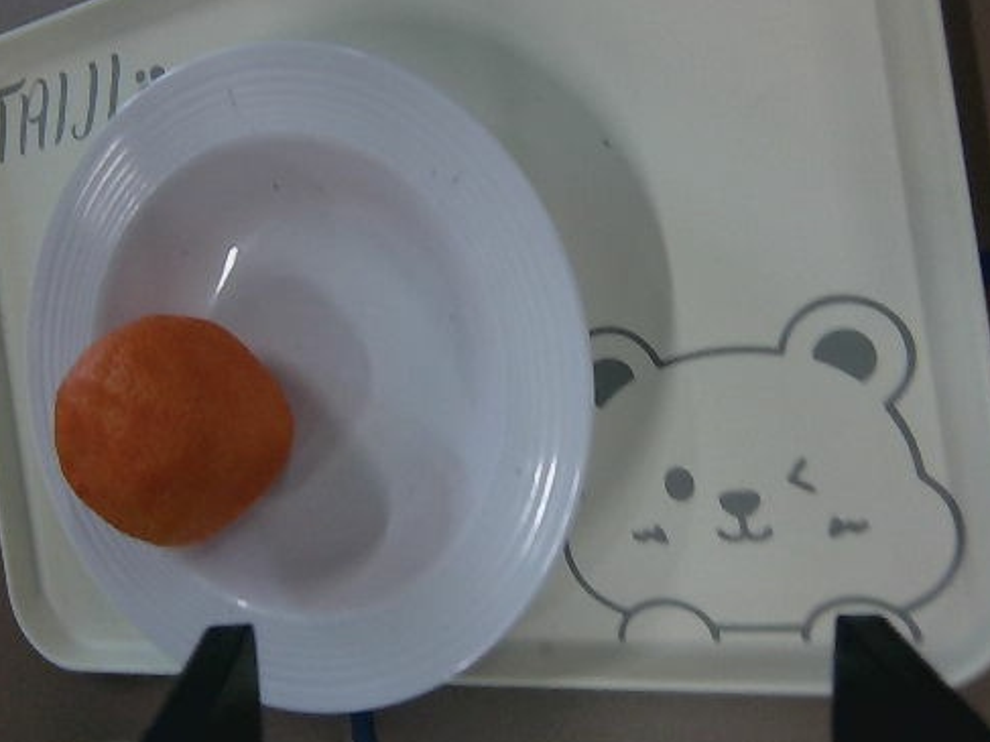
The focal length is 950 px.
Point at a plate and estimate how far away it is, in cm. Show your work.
Pixel: (291, 194)
Endpoints: (310, 43), (310, 710)
Apparent span = 710 - 43 = 667 px
Physical span: about 22.2 cm
Distance from the camera = focal length * physical span / apparent span = 950 * 22.2 / 667 = 31.6 cm
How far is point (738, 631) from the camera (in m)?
0.281
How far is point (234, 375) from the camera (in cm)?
31.0
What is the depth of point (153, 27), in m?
0.364
